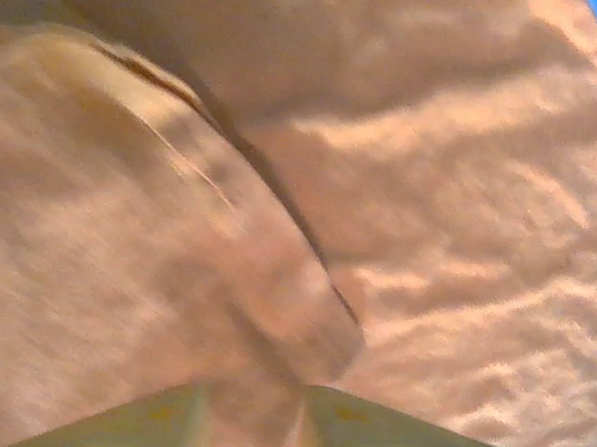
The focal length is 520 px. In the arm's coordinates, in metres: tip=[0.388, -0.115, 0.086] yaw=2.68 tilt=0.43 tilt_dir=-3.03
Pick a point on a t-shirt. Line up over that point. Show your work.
T-shirt: pixel (86, 236)
Where the gripper would land: (168, 279)
Offset right in the image ~ -0.023 m
Offset up in the image ~ 0.017 m
Image right, in the arm's axes = (cos(yaw), sin(yaw)) = (cos(2.68), sin(2.68)) = (-0.895, 0.445)
Image up, in the arm's axes = (-sin(yaw), cos(yaw)) = (-0.445, -0.895)
Move = offset right * image right + offset up * image up = -0.023 * (-0.895, 0.445) + 0.017 * (-0.445, -0.895) = (0.013, -0.025) m
Target = tip + move = (0.388, -0.115) + (0.013, -0.025) = (0.401, -0.140) m
Length of the move = sqrt(0.013**2 + (-0.025)**2) = 0.028 m
Already lined up (within 0.02 m)? 0.028 >= 0.02, so no
